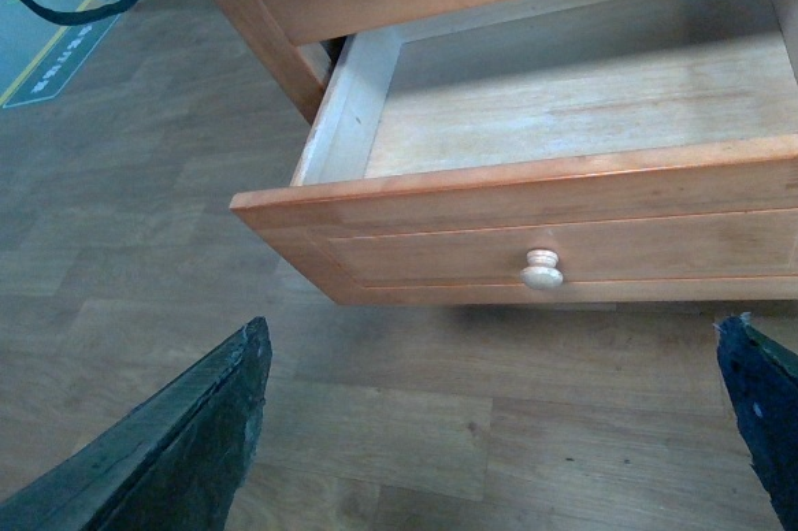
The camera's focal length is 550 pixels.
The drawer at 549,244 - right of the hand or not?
yes
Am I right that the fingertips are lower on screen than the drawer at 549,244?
yes
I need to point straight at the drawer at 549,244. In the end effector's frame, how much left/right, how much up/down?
right 5.6 cm, down 10.7 cm
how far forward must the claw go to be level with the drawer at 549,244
18.9 cm
